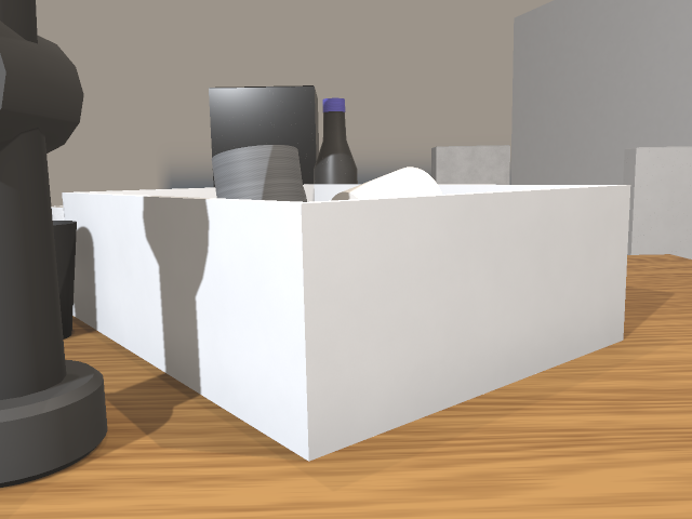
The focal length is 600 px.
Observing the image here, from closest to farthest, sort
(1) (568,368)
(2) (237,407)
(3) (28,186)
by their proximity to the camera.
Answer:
(3) (28,186) → (2) (237,407) → (1) (568,368)

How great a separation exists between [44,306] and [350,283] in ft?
0.471

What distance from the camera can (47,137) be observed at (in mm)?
287

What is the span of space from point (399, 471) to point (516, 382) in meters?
0.139

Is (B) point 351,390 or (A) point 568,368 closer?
(B) point 351,390

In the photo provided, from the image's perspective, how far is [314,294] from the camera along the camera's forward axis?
10.68 inches

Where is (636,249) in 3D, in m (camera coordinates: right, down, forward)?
(0.992, -0.035, 2.041)

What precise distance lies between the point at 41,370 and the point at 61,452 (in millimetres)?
39

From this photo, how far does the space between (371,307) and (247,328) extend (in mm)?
68

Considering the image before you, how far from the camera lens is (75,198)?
53.7cm

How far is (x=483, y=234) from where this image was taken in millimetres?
344

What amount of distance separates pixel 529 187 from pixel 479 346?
20.5cm

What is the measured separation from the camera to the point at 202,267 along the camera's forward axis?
0.346 m

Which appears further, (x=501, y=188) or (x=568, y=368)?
(x=501, y=188)

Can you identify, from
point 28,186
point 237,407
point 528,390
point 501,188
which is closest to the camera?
point 28,186

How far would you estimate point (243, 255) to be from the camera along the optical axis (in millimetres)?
307

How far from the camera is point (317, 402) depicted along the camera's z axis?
279mm

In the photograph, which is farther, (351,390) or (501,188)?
(501,188)

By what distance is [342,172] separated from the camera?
785mm

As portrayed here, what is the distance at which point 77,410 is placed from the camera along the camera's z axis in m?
0.276

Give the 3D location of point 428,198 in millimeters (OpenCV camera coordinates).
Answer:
(43, -32, 312)

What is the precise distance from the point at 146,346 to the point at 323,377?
0.670ft

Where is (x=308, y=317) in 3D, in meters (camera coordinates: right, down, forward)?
(-0.017, 0.026, 0.271)
